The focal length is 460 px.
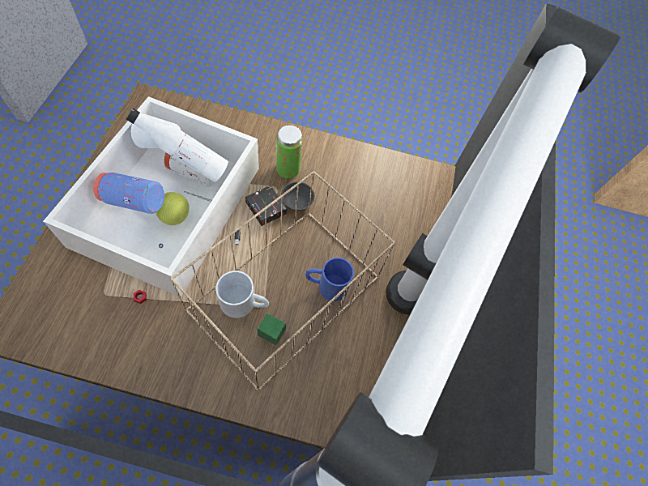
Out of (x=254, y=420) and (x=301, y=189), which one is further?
(x=301, y=189)

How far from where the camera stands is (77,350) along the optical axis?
3.195 feet

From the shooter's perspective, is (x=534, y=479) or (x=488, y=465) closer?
(x=488, y=465)

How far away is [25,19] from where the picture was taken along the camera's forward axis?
5.954ft

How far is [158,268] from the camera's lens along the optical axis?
3.105 ft

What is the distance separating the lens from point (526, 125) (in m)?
0.530

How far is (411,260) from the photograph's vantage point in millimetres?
914

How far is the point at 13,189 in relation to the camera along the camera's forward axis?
1824mm

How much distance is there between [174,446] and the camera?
1.455m

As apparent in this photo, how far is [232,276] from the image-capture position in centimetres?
102.2

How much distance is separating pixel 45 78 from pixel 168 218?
1.423 metres

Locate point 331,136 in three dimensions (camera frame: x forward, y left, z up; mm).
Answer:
(1315, -22, 302)

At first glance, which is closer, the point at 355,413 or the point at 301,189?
the point at 355,413

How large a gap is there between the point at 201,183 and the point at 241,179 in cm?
10.8

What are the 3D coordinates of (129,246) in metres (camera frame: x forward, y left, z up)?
(1.089, 0.458, -0.009)

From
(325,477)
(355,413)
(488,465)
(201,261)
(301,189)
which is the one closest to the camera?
(355,413)

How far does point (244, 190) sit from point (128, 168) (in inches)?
11.67

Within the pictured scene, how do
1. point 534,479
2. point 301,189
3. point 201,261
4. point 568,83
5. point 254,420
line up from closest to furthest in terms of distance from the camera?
point 568,83 < point 254,420 < point 201,261 < point 301,189 < point 534,479

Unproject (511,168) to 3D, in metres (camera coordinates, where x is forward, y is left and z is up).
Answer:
(0.508, -0.205, 0.082)

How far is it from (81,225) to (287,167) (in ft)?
1.660

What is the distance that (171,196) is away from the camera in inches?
42.29

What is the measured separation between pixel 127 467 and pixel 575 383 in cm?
154.5

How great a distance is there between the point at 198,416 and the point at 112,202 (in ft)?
2.649
